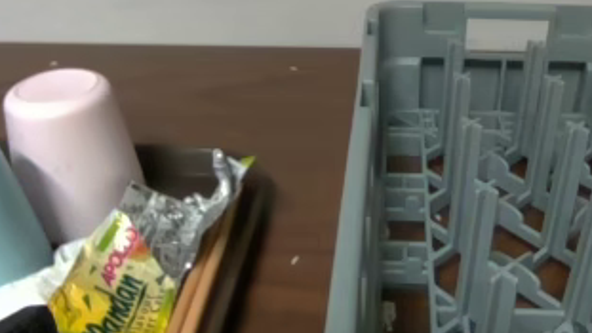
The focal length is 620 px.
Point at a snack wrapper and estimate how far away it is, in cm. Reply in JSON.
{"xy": [115, 297], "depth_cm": 29.9}
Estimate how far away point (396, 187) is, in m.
0.390
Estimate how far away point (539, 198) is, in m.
0.382
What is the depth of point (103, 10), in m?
0.600
